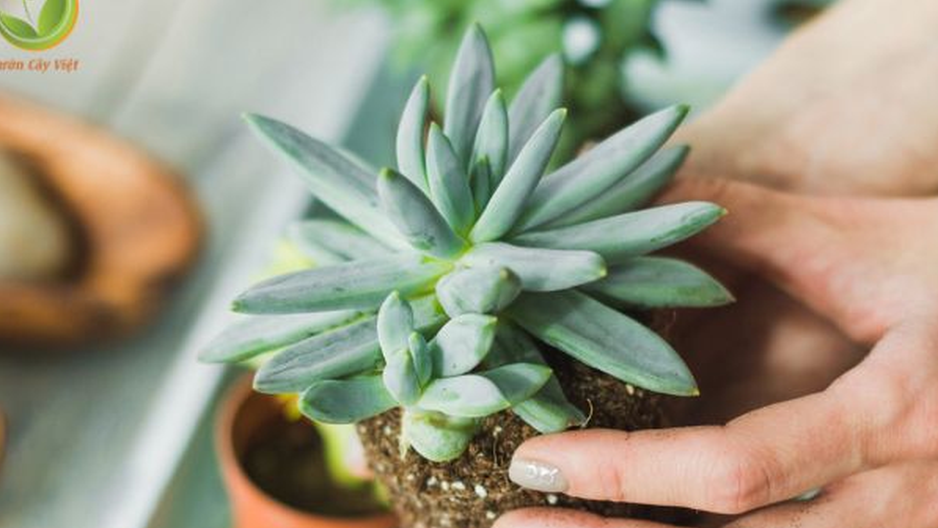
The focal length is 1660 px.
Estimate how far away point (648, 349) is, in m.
0.336
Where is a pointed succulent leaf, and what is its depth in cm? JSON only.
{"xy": [340, 286], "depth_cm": 33.4}
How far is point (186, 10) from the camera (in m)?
0.638
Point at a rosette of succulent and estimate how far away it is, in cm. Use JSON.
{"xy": [476, 300], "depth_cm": 32.3}
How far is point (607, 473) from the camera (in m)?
0.345
